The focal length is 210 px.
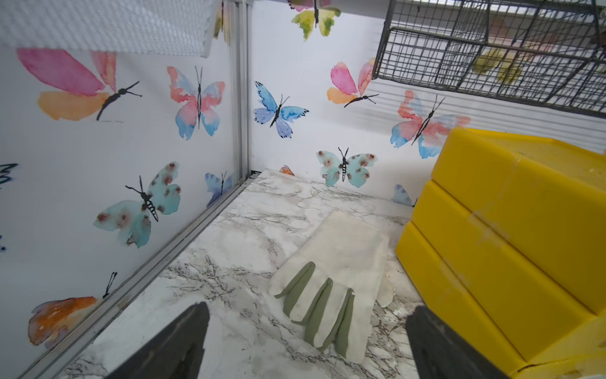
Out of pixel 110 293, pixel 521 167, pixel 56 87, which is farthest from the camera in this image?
pixel 110 293

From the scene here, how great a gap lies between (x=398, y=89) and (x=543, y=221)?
1.143ft

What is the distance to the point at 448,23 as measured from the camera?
1.199 feet

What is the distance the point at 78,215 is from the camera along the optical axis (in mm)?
262

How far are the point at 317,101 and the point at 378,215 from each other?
0.287 metres

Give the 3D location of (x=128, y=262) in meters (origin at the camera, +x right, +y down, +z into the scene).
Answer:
(-0.283, 0.103, 0.338)

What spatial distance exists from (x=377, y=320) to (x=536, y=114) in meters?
0.474

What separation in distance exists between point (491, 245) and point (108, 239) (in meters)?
0.483

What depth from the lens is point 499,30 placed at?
359 mm

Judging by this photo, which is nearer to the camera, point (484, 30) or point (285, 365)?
point (285, 365)

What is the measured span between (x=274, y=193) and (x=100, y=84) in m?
0.330

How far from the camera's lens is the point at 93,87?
252mm

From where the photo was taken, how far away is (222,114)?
0.486 meters

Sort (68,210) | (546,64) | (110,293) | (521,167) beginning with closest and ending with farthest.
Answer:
1. (521,167)
2. (68,210)
3. (110,293)
4. (546,64)

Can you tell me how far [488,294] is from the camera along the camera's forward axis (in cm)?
22.3

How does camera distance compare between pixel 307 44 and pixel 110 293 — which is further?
pixel 307 44

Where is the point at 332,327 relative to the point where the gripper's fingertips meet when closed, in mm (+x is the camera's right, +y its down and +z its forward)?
(33, 106, 169)

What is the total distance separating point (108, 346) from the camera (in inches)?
8.94

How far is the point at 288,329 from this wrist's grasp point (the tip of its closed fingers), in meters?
0.201

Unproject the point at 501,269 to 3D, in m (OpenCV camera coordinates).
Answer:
(0.195, 0.072, 0.212)

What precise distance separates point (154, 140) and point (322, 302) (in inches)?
13.72

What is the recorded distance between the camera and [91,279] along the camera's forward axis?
28.9 cm

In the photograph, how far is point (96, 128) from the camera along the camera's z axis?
26.3 cm

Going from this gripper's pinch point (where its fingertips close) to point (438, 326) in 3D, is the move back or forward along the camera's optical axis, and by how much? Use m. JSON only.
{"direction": "back", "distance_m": 0.022}

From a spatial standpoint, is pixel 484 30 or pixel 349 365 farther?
pixel 484 30

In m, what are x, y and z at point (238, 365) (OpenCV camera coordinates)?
(-0.073, 0.174, 0.228)

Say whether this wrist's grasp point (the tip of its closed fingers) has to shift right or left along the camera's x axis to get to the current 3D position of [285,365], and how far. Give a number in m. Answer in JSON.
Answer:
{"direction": "left", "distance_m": 0.023}
